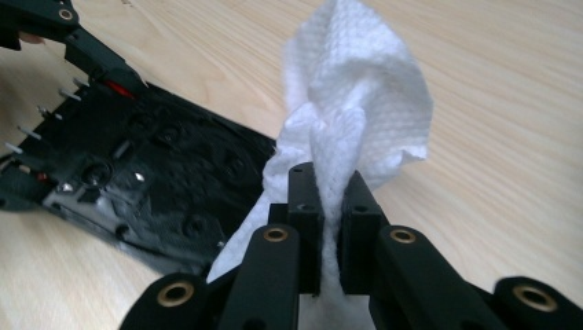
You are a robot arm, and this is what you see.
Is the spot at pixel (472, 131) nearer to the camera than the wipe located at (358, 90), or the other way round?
The wipe located at (358, 90).
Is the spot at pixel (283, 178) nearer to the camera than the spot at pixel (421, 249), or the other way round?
The spot at pixel (421, 249).
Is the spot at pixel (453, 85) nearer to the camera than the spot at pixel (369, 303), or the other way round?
The spot at pixel (369, 303).
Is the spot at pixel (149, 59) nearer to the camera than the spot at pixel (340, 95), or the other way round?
The spot at pixel (340, 95).
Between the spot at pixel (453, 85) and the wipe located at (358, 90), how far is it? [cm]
13.6 centimetres.
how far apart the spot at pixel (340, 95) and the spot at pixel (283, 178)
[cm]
3.3 centimetres.
